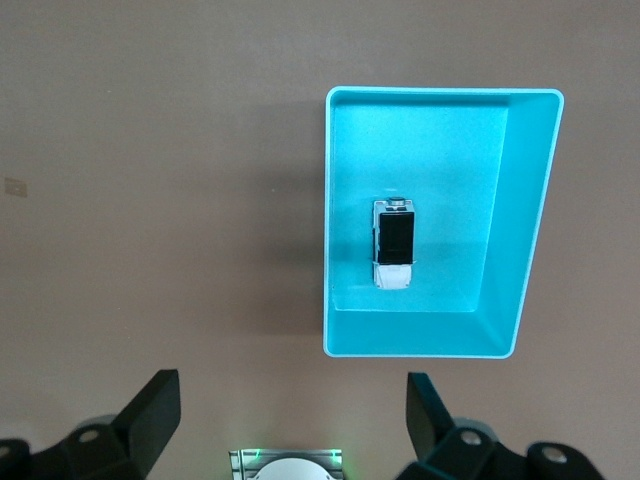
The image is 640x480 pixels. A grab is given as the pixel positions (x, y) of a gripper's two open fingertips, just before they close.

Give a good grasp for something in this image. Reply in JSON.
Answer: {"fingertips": [[365, 243], [415, 242]]}

